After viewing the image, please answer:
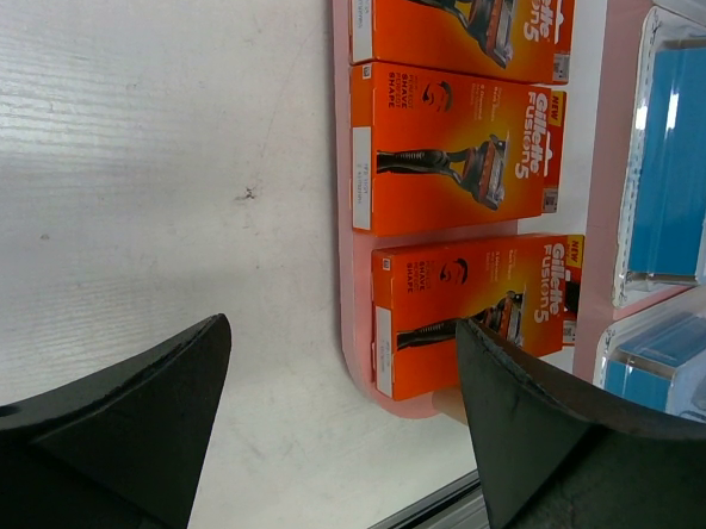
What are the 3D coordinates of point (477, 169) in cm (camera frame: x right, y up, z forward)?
(8.7, 6.6, 32.7)

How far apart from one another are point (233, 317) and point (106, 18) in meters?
0.171

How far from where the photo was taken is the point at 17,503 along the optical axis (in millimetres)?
59

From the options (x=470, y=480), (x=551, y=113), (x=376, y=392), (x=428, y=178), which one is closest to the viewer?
(x=428, y=178)

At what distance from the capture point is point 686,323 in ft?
0.657

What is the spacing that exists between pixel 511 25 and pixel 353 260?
0.644ft

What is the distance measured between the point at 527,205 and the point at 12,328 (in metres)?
0.345

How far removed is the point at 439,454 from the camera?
0.442 m

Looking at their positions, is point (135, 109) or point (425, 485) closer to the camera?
point (135, 109)

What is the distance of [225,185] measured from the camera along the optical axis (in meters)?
0.275

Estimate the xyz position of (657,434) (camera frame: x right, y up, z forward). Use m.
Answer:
(0.039, -0.022, 0.059)

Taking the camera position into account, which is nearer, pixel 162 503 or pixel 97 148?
pixel 162 503

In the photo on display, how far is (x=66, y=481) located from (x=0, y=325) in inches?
7.85

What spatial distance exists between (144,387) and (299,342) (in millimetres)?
235

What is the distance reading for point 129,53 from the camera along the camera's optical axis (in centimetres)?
23.4

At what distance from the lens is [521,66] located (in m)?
0.337

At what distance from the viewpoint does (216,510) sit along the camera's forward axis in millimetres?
308

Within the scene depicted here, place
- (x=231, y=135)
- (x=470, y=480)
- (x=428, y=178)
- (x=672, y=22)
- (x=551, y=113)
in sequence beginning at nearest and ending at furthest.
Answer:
(x=672, y=22), (x=231, y=135), (x=428, y=178), (x=551, y=113), (x=470, y=480)

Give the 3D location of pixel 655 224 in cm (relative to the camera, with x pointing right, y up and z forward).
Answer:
(10.5, 1.4, 16.1)

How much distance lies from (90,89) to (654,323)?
27.7 cm

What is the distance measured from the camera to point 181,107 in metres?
0.253

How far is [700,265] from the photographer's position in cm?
15.6

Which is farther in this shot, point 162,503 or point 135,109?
point 135,109
